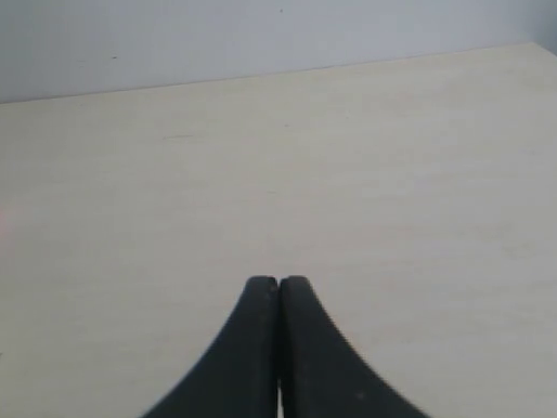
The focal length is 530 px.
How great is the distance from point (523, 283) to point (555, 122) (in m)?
0.233

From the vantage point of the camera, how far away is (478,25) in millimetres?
663

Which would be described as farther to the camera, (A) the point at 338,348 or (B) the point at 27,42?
(B) the point at 27,42

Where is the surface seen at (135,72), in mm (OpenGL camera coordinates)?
(-178, 171, -657)

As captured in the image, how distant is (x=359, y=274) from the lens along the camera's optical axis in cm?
36.9

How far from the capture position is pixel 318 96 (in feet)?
1.990

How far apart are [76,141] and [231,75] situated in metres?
0.212

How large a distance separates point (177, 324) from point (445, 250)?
0.192 metres

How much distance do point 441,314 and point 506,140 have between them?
0.231m

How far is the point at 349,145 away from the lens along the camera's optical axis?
1.674ft

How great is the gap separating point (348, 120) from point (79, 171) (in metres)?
0.273

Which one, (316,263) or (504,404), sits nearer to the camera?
(504,404)

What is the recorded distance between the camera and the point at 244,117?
57.8 centimetres

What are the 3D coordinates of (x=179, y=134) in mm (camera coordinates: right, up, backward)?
(-105, 78, -558)

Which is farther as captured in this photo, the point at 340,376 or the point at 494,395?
the point at 494,395

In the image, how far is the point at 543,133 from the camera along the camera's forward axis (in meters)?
0.500

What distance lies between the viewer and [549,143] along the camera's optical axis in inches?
19.13

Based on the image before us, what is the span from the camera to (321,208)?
1.422 feet

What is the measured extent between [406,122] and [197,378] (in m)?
0.493

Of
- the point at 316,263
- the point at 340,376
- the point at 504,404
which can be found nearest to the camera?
the point at 340,376

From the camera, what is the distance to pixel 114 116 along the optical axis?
60.8 cm

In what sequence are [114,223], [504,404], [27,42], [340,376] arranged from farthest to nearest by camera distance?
[27,42]
[114,223]
[504,404]
[340,376]

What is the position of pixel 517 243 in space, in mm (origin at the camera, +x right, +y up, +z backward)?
(169, -24, -385)
